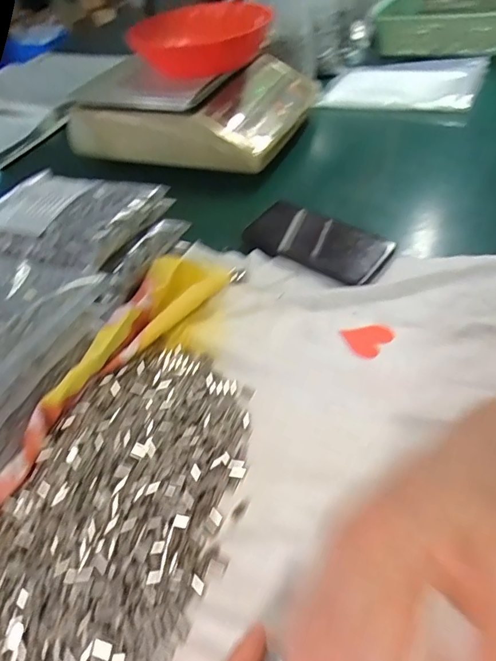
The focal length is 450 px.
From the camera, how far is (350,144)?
0.819 m

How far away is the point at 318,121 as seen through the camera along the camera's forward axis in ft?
2.644

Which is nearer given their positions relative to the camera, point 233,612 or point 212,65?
point 233,612

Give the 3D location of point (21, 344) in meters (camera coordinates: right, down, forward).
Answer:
(-0.166, 0.010, 0.328)

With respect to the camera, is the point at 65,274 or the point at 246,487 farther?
the point at 65,274

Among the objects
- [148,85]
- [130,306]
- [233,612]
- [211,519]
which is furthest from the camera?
[148,85]

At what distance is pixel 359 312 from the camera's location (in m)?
0.425

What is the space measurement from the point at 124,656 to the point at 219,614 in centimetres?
5.8

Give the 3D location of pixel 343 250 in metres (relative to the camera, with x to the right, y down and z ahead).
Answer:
(0.103, -0.087, 0.485)

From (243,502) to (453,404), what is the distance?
17.8cm

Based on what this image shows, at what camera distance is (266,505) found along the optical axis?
0.311 m

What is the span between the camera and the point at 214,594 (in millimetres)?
278

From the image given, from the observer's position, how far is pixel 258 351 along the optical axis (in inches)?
15.87

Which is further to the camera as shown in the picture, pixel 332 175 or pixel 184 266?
pixel 332 175

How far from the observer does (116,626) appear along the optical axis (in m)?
0.266

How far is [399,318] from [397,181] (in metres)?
0.533

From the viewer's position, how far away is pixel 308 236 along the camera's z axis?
501 mm

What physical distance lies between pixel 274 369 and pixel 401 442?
0.119m

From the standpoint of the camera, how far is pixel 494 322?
15.68 inches

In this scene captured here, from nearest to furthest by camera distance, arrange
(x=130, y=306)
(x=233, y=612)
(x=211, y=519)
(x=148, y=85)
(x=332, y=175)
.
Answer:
1. (x=233, y=612)
2. (x=211, y=519)
3. (x=130, y=306)
4. (x=148, y=85)
5. (x=332, y=175)

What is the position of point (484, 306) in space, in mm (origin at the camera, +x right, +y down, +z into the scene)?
(221, -23, 418)

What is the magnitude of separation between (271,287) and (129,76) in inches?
15.83

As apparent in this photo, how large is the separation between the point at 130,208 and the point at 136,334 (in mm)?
125
